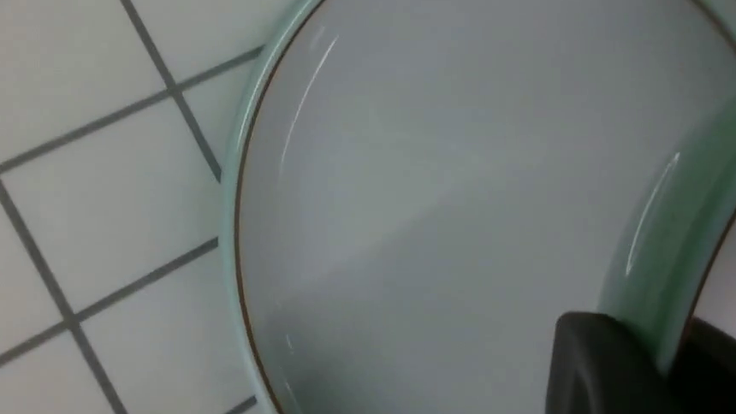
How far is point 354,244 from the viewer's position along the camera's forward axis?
0.191 meters

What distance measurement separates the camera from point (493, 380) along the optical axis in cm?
20.5

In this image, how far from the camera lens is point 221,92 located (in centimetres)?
18.6

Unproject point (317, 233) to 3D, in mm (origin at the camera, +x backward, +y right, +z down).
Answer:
(-187, -12, 6)

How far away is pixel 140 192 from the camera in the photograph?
177mm

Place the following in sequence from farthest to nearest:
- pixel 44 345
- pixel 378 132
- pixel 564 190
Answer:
pixel 564 190
pixel 378 132
pixel 44 345

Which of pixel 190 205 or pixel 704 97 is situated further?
pixel 704 97

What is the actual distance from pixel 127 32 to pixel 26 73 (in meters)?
0.024

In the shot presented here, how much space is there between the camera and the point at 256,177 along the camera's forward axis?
0.182m

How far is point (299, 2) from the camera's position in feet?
0.616

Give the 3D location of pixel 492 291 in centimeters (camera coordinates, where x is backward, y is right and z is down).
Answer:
(-20.5, 3.3, 2.2)

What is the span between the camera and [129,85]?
177mm

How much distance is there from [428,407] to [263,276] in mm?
54

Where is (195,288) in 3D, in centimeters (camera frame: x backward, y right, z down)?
(-18.0, -4.0, 1.9)

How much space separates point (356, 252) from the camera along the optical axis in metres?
0.191

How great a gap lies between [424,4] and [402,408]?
102mm

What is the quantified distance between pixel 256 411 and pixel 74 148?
74mm

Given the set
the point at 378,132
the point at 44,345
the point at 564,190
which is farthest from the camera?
the point at 564,190

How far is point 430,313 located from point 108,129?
91 mm

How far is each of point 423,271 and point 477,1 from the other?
0.237 feet

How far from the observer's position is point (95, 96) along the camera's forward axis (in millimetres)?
174

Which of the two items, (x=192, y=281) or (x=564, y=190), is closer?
(x=192, y=281)

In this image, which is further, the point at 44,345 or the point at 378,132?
the point at 378,132
